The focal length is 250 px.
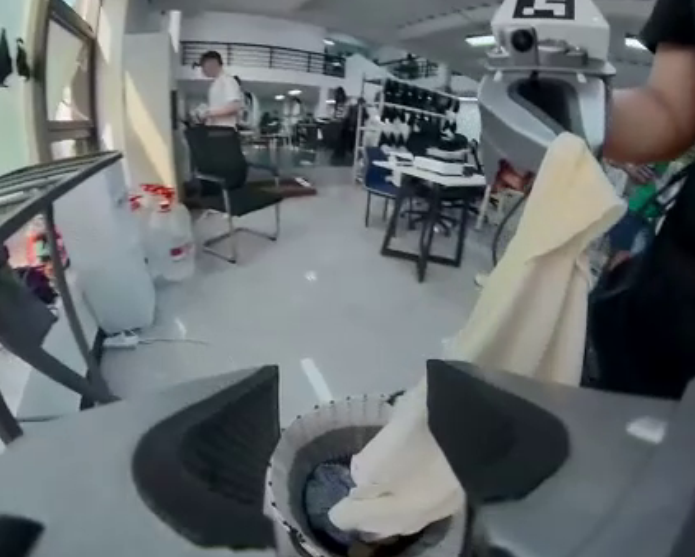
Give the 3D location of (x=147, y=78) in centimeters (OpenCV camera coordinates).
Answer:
(-165.7, -157.5, 130.1)

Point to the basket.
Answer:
(292, 529)

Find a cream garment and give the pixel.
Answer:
[537, 276]

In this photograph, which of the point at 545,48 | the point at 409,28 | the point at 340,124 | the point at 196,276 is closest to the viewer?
the point at 545,48

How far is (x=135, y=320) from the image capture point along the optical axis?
1057mm

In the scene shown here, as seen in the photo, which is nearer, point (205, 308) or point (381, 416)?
point (381, 416)

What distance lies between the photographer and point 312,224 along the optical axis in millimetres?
2425

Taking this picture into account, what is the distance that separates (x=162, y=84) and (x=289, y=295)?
2046 mm

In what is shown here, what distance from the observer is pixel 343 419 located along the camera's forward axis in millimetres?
621

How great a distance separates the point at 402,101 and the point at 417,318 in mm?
3597

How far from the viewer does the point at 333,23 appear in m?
2.535

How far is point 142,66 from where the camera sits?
1.225 meters

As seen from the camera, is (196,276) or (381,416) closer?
(381,416)

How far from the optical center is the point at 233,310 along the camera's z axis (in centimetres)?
132.8

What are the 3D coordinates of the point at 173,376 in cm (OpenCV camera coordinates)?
(-74.7, 44.5, 93.9)

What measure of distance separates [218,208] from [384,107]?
302.0 centimetres

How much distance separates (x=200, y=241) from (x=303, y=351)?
4.788ft

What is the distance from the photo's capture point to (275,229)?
2.221 meters

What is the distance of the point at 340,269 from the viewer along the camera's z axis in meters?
1.778
